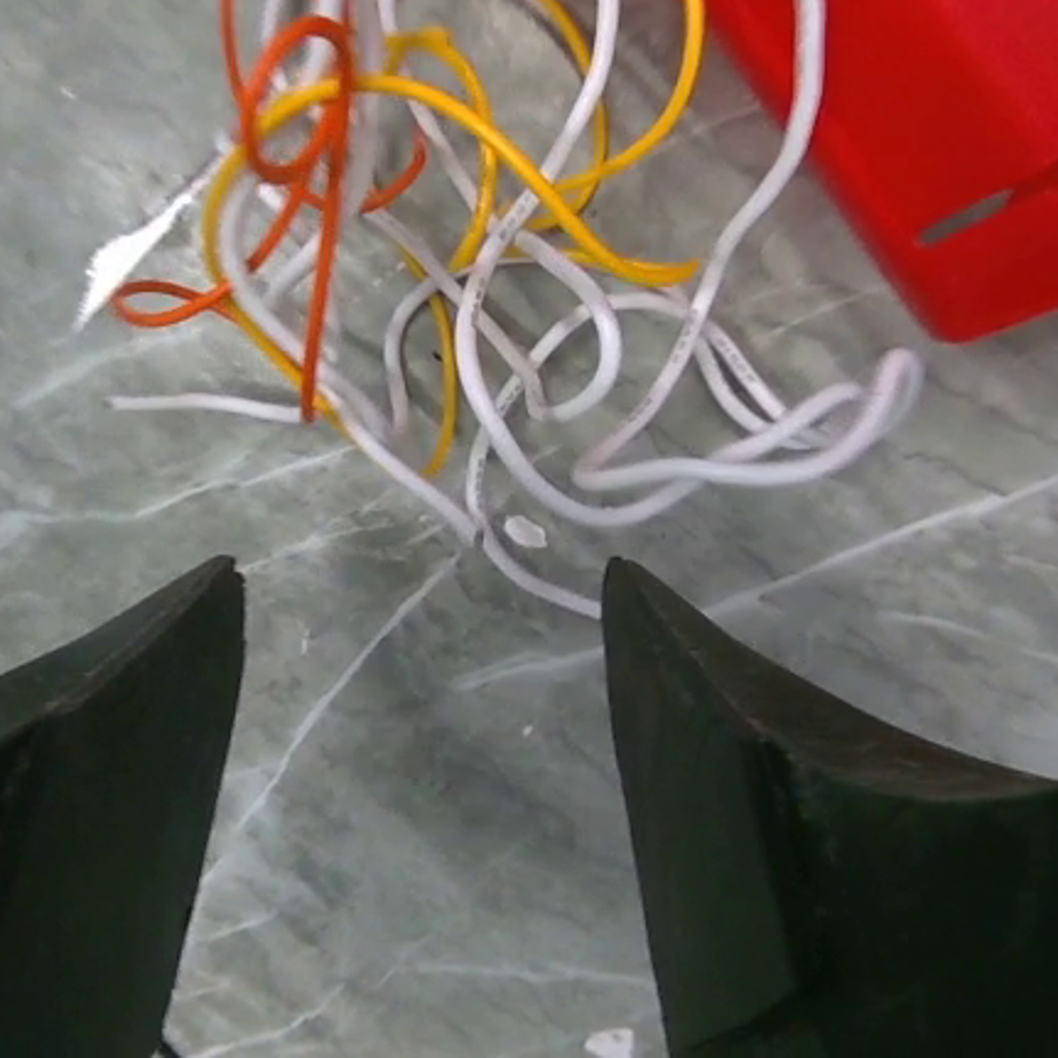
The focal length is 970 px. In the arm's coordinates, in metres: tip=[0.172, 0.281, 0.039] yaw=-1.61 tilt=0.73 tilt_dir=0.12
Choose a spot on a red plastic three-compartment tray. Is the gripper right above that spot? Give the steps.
Red plastic three-compartment tray: pixel (1017, 143)
Spot straight below the gripper: (450, 544)
Gap right in the picture ~ 0.074 m
Gap up in the picture ~ 0.060 m
Picture right, in the arm's axes = (cos(yaw), sin(yaw)) = (cos(-1.61), sin(-1.61)) = (-0.039, -0.999)
Picture up, in the arm's axes = (-sin(yaw), cos(yaw)) = (0.999, -0.039)
Move = gap right * picture right + gap up * picture up = 0.074 * (-0.039, -0.999) + 0.060 * (0.999, -0.039) = (0.057, -0.076) m
Goal = tip + move = (0.172, 0.281) + (0.057, -0.076) = (0.229, 0.205) m
Distance to move = sqrt(0.057**2 + (-0.076)**2) = 0.095 m
Lined up (within 0.02 m)? 0.095 >= 0.02, so no
